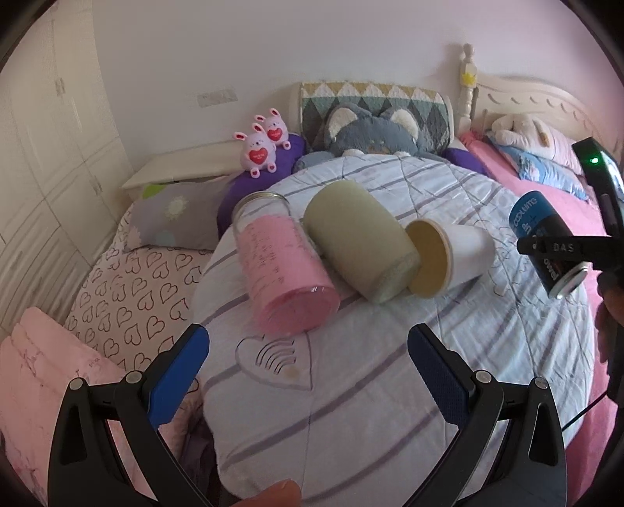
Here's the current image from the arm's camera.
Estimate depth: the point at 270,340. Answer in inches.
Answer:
7.7 in
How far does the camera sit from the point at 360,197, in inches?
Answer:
8.4 in
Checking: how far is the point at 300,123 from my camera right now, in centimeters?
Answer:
93.9 cm
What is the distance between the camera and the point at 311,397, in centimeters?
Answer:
16.1 cm
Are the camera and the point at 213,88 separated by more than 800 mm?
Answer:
yes
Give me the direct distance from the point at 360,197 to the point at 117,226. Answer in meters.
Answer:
1.946 m
